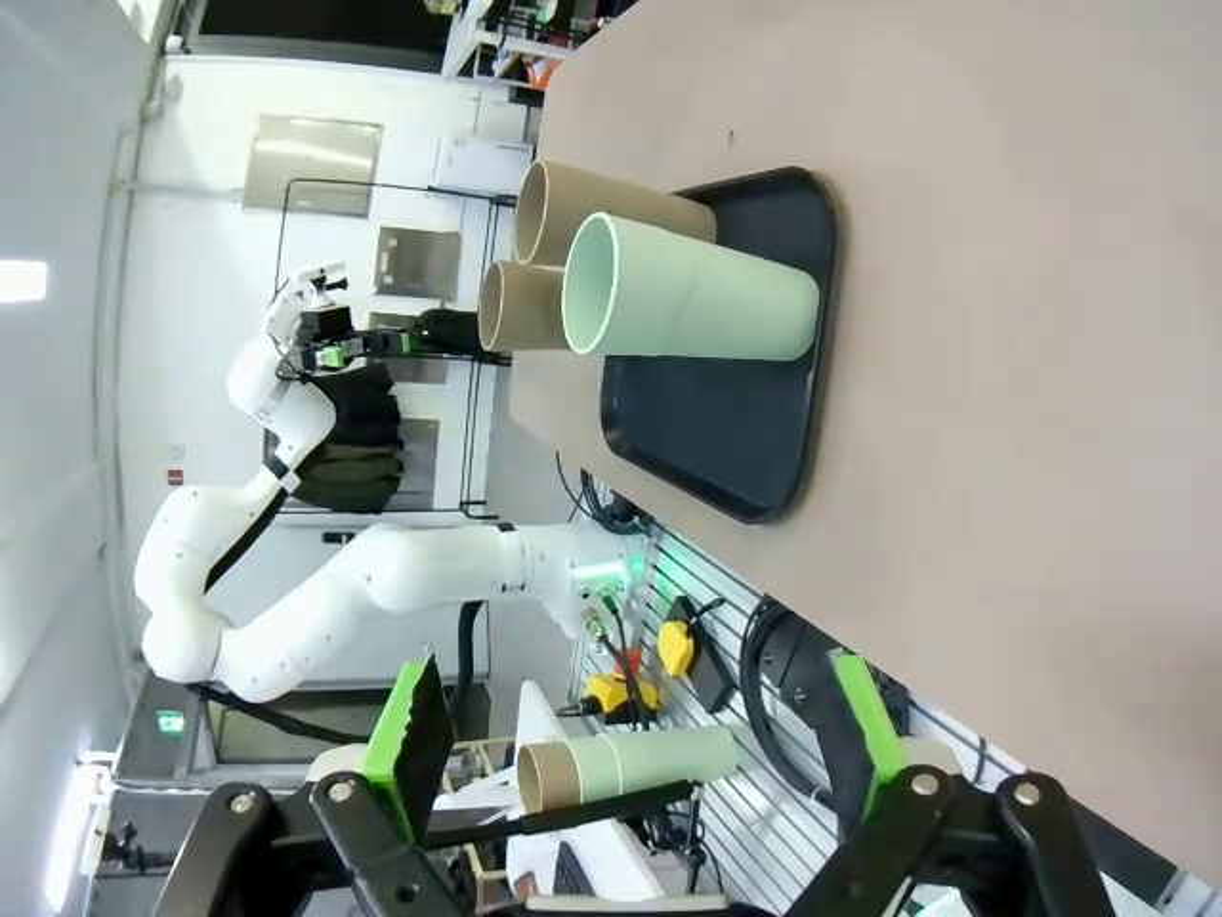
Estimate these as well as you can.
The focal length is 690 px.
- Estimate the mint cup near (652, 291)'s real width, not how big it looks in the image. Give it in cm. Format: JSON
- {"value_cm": 7.3}
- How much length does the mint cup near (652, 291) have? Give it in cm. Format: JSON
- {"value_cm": 17.1}
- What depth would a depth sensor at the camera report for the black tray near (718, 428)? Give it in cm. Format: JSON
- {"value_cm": 56.5}
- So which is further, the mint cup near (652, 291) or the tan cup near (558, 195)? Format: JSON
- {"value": "tan cup"}
